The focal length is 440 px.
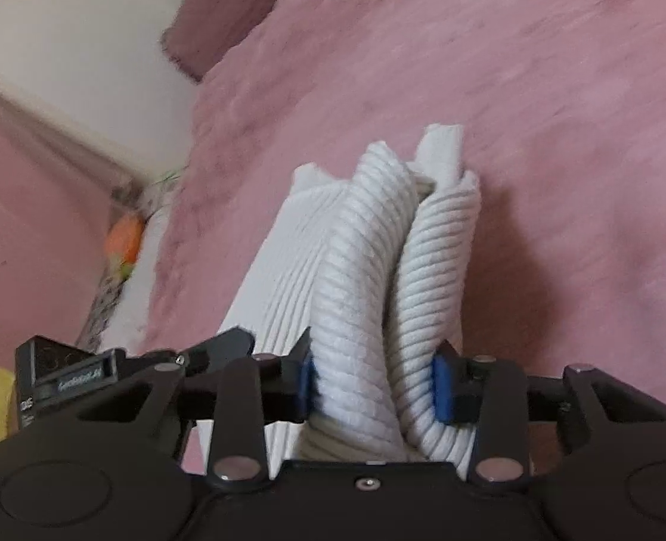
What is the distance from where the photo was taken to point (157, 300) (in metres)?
1.254

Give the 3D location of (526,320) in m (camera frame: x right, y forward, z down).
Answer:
(0.097, 0.208, 0.027)

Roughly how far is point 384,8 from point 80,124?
1323 mm

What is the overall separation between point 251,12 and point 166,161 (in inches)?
25.84

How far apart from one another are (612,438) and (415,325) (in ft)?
0.235

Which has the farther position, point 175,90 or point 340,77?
point 175,90

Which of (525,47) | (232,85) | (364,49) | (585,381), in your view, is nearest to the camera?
(585,381)

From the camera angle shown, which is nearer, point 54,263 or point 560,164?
point 560,164

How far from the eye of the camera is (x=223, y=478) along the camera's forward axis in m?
0.057

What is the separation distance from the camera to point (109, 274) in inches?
54.61

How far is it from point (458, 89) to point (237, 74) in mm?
1055

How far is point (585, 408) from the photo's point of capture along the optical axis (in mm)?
71

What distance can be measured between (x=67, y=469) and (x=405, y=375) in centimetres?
8.8

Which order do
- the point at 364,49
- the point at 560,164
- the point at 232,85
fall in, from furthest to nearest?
the point at 232,85 → the point at 364,49 → the point at 560,164

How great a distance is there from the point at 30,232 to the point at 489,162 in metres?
1.495

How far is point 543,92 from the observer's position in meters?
0.264

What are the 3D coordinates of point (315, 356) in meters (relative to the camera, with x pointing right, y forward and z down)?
(-0.005, 0.117, 0.023)

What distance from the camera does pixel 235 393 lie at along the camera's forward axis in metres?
0.085

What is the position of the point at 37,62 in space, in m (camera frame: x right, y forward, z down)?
(-1.229, 1.361, -0.806)

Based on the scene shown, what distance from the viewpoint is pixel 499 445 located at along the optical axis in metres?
0.064

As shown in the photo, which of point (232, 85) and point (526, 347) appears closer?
point (526, 347)

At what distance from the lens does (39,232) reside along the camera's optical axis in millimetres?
1273

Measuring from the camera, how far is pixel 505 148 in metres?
0.278
